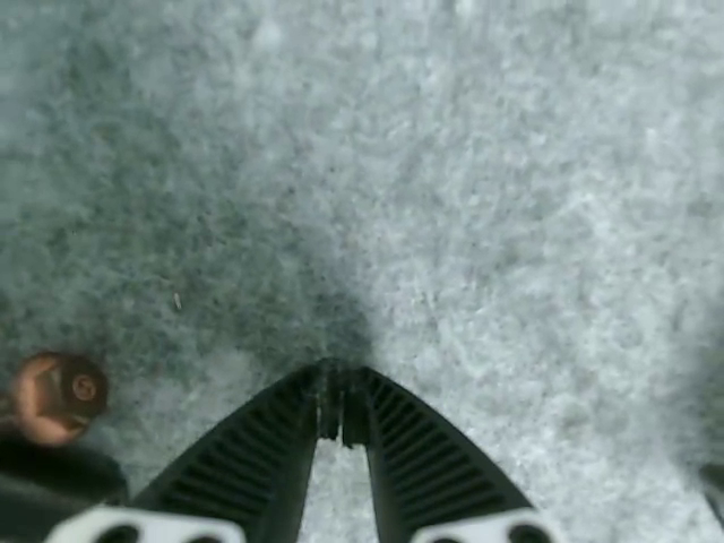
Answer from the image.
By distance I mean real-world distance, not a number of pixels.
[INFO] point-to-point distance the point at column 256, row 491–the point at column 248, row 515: 4 millimeters
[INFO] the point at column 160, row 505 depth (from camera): 87 millimeters
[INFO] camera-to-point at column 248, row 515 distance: 89 millimeters
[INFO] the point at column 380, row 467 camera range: 99 millimeters
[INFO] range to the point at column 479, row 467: 94 millimeters
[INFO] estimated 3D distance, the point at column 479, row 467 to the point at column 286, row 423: 41 millimeters
